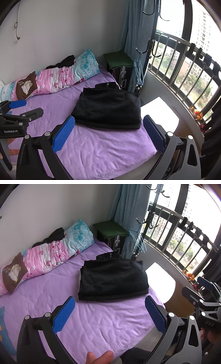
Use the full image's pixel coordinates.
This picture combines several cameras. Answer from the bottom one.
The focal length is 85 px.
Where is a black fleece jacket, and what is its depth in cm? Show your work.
Position in the image: (113, 278)
Edge pixels: (79, 280), (145, 271)
Span in the image = √((145 - 79)² + (280 - 271)²) = 67 px
Real span ≈ 53.7 cm
Depth = focal length × real span / span in the image = 85 × 53.7 / 67 = 68.1 cm
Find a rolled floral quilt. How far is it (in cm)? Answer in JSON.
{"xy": [45, 257], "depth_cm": 73.3}
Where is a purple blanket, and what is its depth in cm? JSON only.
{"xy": [96, 322], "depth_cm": 55.1}
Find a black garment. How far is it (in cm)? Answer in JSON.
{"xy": [55, 236], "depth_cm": 83.7}
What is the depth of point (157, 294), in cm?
71.2
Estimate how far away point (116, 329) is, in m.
0.529
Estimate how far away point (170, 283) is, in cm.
78.4
